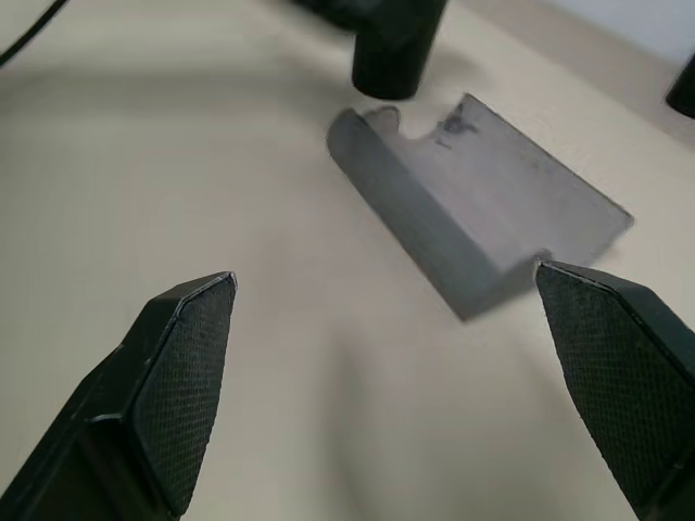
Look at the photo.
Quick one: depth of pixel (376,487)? 14.5 centimeters
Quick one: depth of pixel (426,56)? 34.6 centimeters
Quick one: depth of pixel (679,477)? 6.1 centimeters
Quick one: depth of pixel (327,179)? 26.9 centimeters
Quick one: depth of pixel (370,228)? 24.3 centimeters
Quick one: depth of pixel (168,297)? 7.5 centimeters
